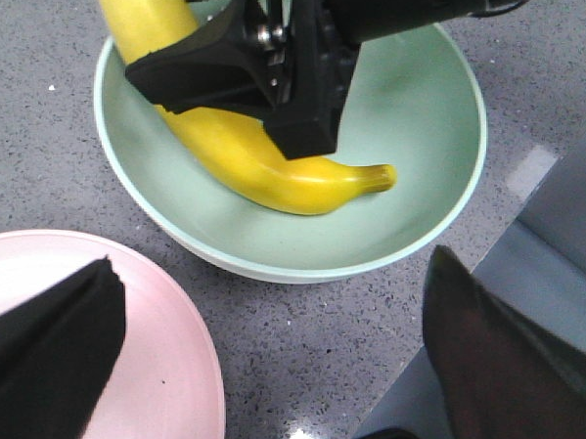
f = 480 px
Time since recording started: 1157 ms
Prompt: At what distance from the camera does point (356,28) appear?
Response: roughly 17.0cm

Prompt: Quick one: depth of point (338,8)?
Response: roughly 16.4cm

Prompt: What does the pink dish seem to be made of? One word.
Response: Plastic

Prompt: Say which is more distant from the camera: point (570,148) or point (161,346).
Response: point (570,148)

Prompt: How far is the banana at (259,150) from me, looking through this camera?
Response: roughly 24.8cm

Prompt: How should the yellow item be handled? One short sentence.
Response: Grip it gently around the middle so it isn't squashed or dropped.

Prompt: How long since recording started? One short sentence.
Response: It has been 1157 ms since recording started.

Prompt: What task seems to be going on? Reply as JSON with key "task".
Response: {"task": "picking up or placing a banana in a bowl"}

